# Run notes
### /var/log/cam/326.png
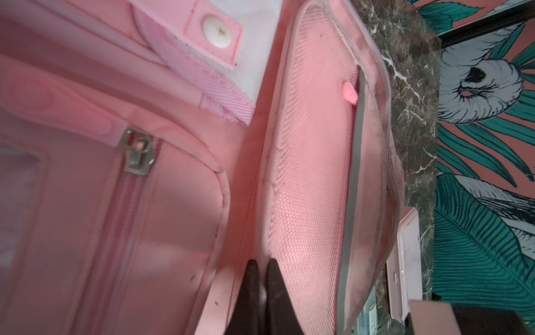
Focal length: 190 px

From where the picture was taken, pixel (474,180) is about 52 cm away.
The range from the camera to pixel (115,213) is 8 cm.
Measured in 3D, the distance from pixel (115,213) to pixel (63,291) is 3 cm.
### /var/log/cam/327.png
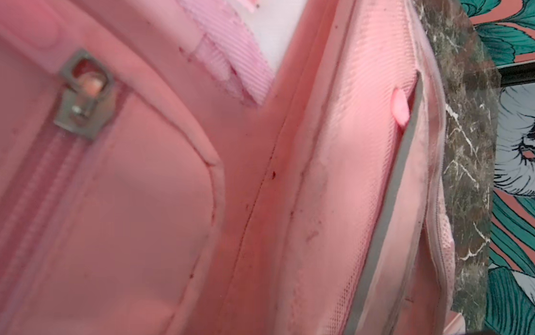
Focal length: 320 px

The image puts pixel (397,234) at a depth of 17 cm.
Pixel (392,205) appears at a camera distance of 16 cm.
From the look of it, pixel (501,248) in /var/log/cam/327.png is 64 cm from the camera.
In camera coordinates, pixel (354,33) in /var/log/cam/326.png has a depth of 17 cm.
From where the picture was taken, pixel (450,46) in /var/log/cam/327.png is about 42 cm away.
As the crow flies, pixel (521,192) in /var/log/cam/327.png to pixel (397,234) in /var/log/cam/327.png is 64 cm.
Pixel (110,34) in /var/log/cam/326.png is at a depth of 7 cm.
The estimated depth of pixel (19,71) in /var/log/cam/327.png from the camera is 7 cm.
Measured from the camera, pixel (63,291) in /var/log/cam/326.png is 7 cm away.
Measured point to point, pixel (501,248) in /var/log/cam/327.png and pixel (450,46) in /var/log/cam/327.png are 44 cm apart.
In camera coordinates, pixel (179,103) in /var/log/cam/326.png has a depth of 8 cm.
